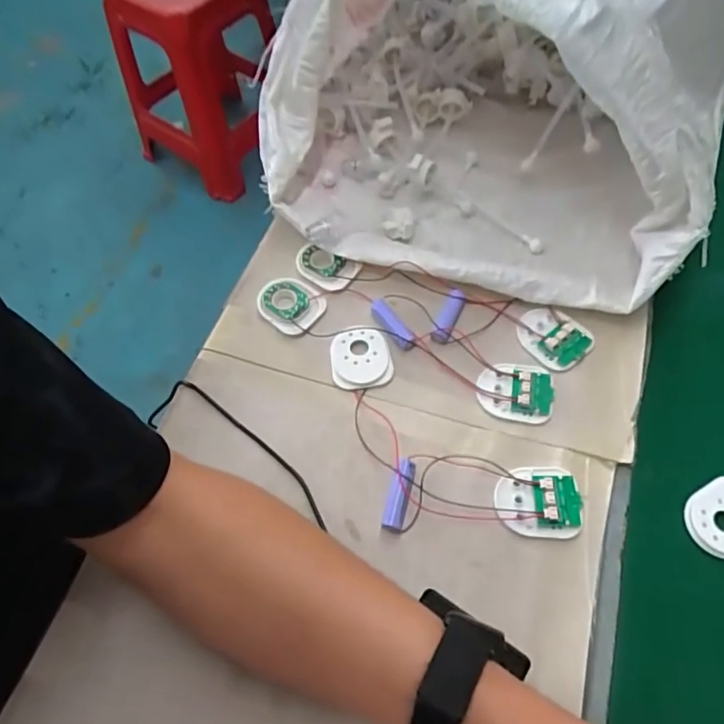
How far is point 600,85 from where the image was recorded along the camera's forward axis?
351 mm

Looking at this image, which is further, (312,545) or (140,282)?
(140,282)

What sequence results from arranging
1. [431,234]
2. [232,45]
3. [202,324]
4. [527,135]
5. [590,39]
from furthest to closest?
[232,45] → [202,324] → [527,135] → [431,234] → [590,39]

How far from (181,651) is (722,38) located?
608 mm

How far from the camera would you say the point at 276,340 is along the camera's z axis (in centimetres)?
46.3

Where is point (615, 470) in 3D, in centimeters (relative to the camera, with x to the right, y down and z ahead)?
(18.1, 7.7, 39.1)

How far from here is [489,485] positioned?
1.266 ft

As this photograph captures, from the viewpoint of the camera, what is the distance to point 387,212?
0.508 metres

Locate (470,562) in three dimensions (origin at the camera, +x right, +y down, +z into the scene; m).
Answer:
(0.073, 0.135, 0.367)

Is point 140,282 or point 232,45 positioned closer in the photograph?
point 140,282

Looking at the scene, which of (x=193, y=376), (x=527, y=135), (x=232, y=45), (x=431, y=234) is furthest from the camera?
(x=232, y=45)

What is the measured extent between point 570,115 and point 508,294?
0.232m

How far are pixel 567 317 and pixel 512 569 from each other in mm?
209

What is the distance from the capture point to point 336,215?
52.2cm

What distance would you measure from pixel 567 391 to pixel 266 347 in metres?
0.247

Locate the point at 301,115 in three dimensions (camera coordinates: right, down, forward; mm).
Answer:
(-55, -226, 501)

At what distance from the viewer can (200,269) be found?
5.370ft

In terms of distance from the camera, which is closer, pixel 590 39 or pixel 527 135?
pixel 590 39

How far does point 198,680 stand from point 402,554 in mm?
148

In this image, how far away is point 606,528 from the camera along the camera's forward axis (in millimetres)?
374

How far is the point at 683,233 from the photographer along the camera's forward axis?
41.7cm

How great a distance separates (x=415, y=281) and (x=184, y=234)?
4.804 feet

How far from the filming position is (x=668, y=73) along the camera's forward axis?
381mm
